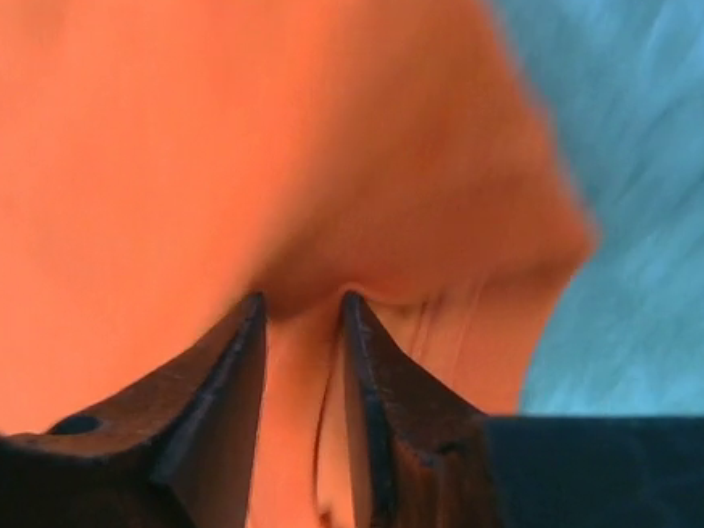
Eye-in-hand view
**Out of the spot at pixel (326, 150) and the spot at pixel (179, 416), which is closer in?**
The spot at pixel (179, 416)

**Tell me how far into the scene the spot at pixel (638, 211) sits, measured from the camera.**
0.145 m

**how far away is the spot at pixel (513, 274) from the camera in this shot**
0.151 m

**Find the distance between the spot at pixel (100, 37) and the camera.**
0.132 m

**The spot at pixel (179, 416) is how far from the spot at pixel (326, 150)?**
0.074 m

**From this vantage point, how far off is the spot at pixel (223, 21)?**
0.130 m

